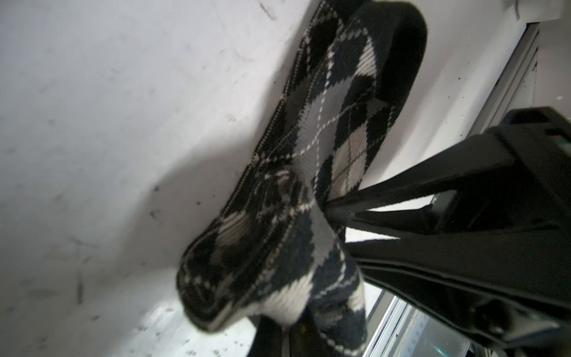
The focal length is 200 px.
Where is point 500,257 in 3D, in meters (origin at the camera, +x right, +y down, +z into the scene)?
(0.068, 0.025, 0.063)

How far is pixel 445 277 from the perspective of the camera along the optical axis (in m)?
0.07

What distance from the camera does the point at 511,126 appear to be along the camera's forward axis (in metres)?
0.09

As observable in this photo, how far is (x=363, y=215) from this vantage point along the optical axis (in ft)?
0.38

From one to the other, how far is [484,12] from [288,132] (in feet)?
0.87

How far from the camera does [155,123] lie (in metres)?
0.07

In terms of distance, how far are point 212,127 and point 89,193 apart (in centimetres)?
4.4

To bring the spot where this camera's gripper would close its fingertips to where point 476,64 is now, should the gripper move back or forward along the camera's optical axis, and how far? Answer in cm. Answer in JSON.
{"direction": "forward", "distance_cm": 12.0}

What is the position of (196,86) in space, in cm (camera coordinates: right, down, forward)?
(-3.2, -3.0, 7.3)

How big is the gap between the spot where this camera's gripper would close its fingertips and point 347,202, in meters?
0.05

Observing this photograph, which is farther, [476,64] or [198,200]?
[476,64]

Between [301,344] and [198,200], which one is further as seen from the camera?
[198,200]

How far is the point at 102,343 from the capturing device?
7.5 cm

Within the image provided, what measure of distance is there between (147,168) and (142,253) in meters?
0.03

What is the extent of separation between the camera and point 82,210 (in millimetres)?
64

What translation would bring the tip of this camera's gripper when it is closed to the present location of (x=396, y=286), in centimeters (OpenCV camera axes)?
(5.4, -0.1, 0.1)

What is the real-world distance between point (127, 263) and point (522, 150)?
0.16 meters

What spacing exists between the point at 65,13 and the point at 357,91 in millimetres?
107

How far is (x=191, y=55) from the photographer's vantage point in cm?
7.0

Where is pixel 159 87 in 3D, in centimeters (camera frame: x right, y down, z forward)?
(-4.2, -2.7, 6.7)

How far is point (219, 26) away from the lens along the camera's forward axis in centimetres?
7.3

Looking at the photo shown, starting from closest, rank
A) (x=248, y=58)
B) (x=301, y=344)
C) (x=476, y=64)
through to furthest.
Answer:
(x=301, y=344), (x=248, y=58), (x=476, y=64)

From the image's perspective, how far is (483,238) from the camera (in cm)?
6.8

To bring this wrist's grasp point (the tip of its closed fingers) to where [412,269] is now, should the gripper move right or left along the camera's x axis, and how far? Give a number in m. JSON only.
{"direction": "right", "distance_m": 0.051}

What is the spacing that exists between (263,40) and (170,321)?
120 millimetres

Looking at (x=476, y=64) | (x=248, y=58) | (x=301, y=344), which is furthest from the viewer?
(x=476, y=64)

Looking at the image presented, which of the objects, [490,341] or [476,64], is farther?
[476,64]
